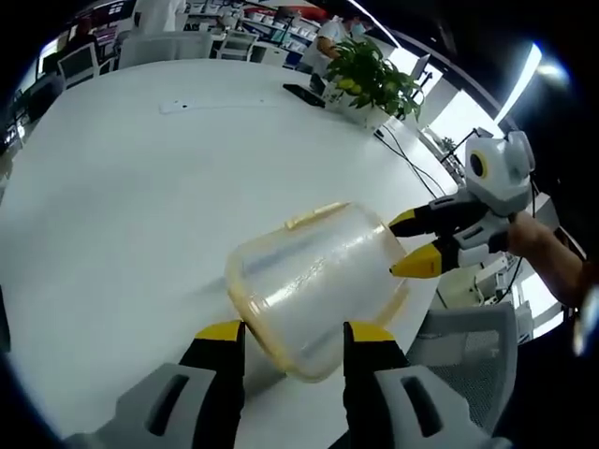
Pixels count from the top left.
**What's the depth to the surface at <161, 166>?**
about 211 mm

**Would you say the surface at <291, 139> is behind the surface at <138, 236>, depth-wise, from the camera's view? True or false?**
true

**Tell me the distance from the camera to the surface at <363, 169>.**
about 432 mm

**what is distance of the surface at <426, 281> to the camera**
about 321 mm

**What's the depth of the surface at <212, 193> in this frame?**
about 226 mm

**Let me know the depth of the surface at <380, 179>.**
about 448 mm

